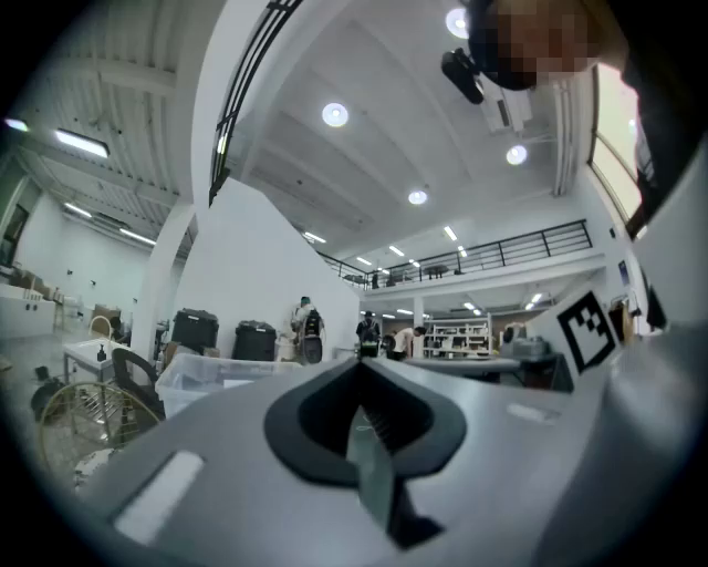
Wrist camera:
The point at (253, 261) has a depth from the camera of 2.80 m.
Of the point at (455, 243) and the point at (331, 173), the more distant from the viewpoint is the point at (455, 243).
The distance from the camera to the point at (236, 329) is 1.98 m.
The point at (358, 213) is at a depth of 7.09 m.
